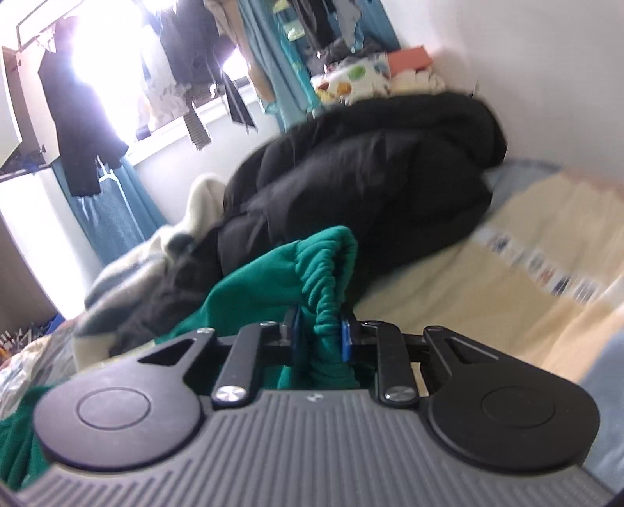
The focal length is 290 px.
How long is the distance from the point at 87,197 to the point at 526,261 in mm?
1567

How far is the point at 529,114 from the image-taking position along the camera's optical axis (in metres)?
1.039

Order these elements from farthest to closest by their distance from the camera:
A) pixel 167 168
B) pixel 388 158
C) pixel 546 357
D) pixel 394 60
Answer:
pixel 167 168, pixel 394 60, pixel 388 158, pixel 546 357

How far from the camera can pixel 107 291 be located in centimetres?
38.3

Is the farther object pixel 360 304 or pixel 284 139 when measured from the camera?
pixel 284 139

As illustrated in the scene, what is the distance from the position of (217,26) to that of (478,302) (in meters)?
1.351

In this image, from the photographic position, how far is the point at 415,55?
55.45 inches

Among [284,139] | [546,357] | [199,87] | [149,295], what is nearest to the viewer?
[546,357]

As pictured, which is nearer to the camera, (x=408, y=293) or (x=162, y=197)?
(x=408, y=293)

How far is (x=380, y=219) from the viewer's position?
0.265 meters

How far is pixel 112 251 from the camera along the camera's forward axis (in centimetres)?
125.0

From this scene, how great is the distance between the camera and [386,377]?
62 mm

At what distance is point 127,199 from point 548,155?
232.3 centimetres

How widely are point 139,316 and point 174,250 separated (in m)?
0.153

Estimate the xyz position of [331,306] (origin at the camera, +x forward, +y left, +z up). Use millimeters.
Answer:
(116, -7, -26)

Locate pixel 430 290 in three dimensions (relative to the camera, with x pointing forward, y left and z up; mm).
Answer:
(248, -105, -44)

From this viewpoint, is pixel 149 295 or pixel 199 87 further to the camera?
pixel 199 87

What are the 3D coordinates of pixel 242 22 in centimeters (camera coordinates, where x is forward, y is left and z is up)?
(97.5, 32.7, 98.2)

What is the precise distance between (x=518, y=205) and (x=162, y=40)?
1219 millimetres

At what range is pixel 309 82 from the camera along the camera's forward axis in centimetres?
124.5

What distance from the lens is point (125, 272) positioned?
1.378 ft

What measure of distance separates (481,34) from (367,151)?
152.5cm

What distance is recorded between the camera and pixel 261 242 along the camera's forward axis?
0.276 metres
